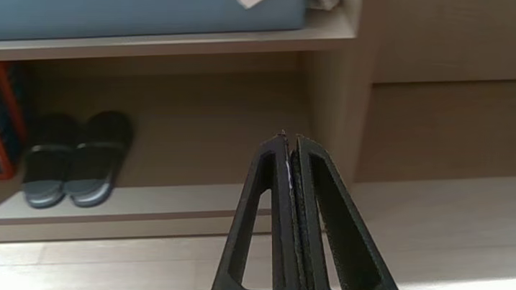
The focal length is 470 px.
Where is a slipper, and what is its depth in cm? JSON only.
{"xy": [98, 156], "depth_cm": 97.3}
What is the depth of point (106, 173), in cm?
94.4
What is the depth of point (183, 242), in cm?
94.3
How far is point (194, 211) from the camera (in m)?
0.907
